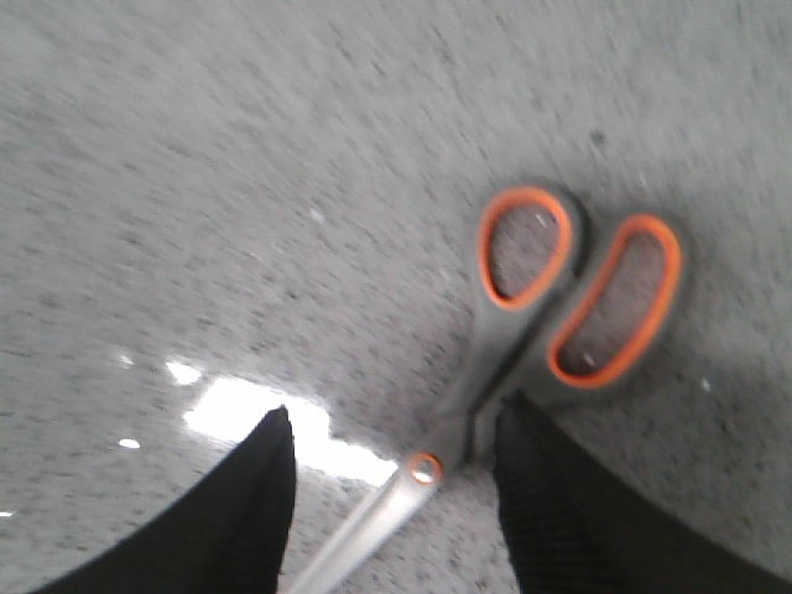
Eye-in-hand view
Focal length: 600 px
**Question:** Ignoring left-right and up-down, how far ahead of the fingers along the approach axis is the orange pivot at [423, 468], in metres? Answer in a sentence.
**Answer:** Counting only the direction the gripper points, the orange pivot at [423, 468] is ahead of the jaw tips by 0.074 m.

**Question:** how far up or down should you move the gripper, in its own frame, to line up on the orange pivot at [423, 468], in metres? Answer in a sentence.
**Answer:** The gripper's vertical error to the orange pivot at [423, 468], expressed in its own frame, is 0.062 m down.

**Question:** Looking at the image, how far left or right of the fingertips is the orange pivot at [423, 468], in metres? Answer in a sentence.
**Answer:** The TCP must translate sideways to align with the orange pivot at [423, 468], by 0.008 m right.

